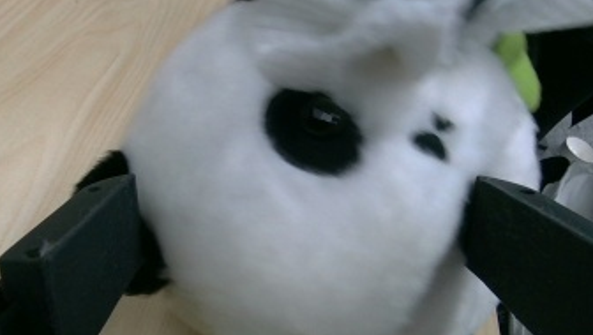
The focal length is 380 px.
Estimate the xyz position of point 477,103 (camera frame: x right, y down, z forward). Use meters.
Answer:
(0.041, -0.015, 0.091)

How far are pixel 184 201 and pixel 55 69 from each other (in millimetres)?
169

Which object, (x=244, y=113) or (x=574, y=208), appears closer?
(x=244, y=113)

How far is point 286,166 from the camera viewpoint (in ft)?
0.267

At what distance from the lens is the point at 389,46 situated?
0.085 m

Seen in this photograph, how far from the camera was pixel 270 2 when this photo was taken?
9.6 centimetres

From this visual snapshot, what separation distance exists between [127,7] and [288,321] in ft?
0.779

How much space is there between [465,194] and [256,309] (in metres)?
0.050

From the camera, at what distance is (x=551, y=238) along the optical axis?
0.220 feet

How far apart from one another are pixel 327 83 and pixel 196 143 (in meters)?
0.034

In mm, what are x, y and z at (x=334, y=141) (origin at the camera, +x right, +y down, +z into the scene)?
(8, -6, 88)

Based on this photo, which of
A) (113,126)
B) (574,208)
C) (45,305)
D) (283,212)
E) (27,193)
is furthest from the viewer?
(574,208)

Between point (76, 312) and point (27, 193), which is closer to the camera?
point (76, 312)

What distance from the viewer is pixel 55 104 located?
184mm

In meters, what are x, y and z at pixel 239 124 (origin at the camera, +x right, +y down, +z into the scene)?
(-0.013, -0.009, 0.082)

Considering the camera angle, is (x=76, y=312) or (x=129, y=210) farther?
(x=129, y=210)

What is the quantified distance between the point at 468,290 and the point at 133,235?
0.075m

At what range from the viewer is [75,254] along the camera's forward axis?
0.195ft

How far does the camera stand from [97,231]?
67mm

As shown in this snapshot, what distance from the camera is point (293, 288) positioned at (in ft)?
0.244

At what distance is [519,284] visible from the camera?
2.88 inches

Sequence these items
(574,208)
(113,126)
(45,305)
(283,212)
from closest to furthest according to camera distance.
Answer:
(45,305), (283,212), (113,126), (574,208)

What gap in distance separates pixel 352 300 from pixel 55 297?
0.170 ft
